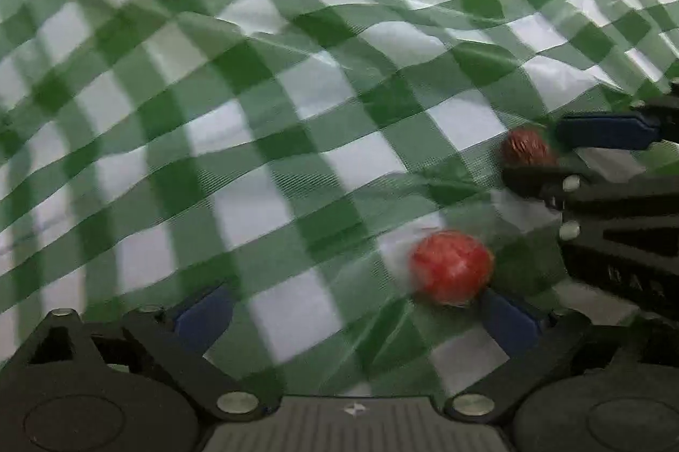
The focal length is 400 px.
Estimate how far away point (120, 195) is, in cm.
19.3
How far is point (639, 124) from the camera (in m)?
0.14
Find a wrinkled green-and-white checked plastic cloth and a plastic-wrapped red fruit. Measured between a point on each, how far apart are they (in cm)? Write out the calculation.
Wrinkled green-and-white checked plastic cloth: pixel (249, 59), depth ≈ 20.5 cm
Plastic-wrapped red fruit: pixel (452, 266), depth ≈ 14.6 cm
Difference across the image ≈ 13.8 cm
Depth difference = 20.5 - 14.6 = 5.9 cm
Straight-line distance = sqrt(difference across the image^2 + depth difference^2) = sqrt(13.8^2 + 5.9^2) = 15.0 cm
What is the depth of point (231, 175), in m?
0.19
